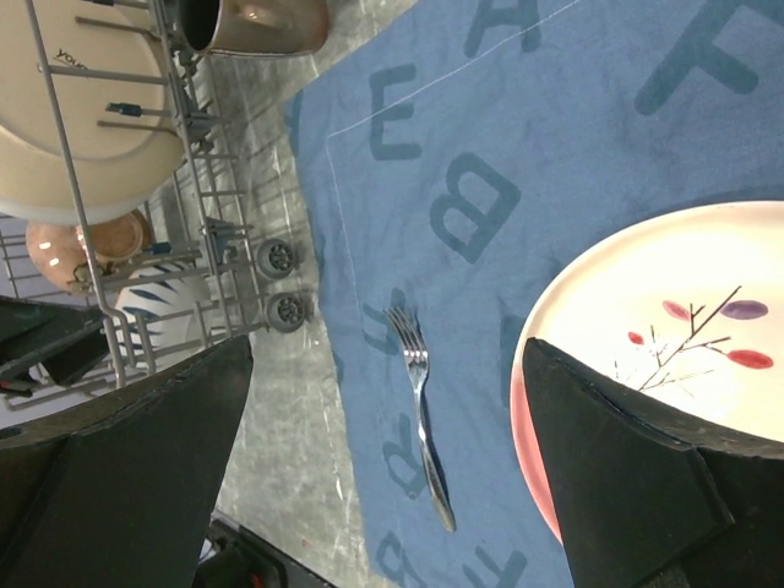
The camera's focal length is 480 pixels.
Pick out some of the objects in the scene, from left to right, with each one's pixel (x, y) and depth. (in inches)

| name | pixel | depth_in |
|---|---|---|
| brown bowl | [58, 252] | 20.9 |
| cream plate | [118, 169] | 15.3 |
| metal dish rack | [214, 241] | 15.0 |
| brown metal mug | [234, 27] | 11.5 |
| silver fork | [414, 349] | 12.9 |
| blue cloth placemat | [450, 167] | 11.1 |
| cream plate | [684, 310] | 8.0 |

